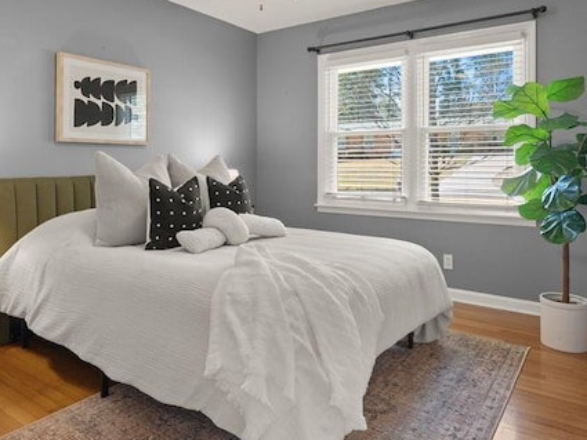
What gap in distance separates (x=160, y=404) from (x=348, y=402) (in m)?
1.05

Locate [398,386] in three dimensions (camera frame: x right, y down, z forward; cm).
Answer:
(55, 88, 247)

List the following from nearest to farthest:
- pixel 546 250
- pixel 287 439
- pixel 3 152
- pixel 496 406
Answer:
pixel 287 439 → pixel 496 406 → pixel 3 152 → pixel 546 250

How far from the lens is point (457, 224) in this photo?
4.02m

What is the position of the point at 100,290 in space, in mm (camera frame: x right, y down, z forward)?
(-955, 346, 2191)

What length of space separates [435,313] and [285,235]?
1.05 meters

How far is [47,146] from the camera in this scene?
10.5 feet

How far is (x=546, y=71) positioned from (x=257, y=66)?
286 cm

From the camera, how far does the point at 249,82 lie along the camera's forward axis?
16.4 feet

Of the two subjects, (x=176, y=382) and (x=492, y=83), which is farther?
(x=492, y=83)

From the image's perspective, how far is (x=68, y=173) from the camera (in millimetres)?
3327

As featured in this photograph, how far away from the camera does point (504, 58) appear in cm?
374

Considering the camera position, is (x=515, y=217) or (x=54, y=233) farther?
(x=515, y=217)

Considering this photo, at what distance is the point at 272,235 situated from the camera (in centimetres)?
301

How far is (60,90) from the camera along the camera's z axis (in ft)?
10.4

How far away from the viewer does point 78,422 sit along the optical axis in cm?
203

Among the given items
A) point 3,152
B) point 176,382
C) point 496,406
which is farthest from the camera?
point 3,152

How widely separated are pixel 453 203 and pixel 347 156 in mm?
1134

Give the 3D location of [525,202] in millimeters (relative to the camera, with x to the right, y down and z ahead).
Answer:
(1708, -137, 3464)

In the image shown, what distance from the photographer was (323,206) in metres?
4.71

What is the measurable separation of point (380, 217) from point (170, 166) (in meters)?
2.14

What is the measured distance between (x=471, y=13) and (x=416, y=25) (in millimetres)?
460

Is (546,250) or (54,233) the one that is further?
(546,250)
